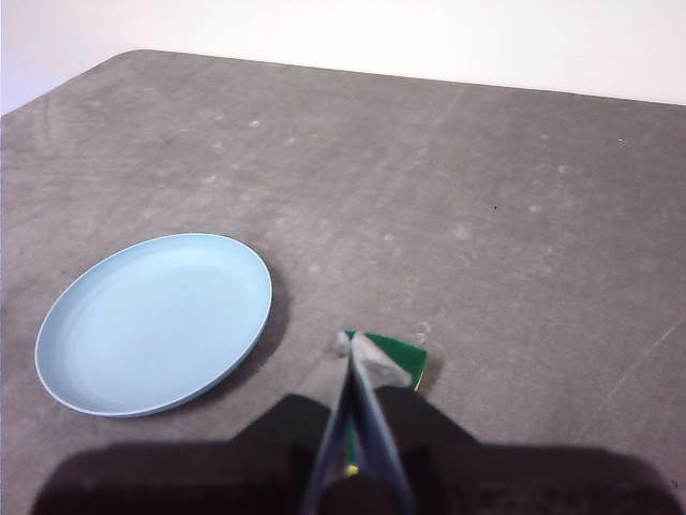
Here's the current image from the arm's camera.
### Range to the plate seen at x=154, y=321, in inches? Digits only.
17.1

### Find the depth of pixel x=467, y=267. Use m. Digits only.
0.459

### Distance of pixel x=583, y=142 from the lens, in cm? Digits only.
59.5

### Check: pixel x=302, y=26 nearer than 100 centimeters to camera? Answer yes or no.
yes

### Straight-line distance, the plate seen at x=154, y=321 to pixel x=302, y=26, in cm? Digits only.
56.7

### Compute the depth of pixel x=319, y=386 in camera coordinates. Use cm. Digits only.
9.9

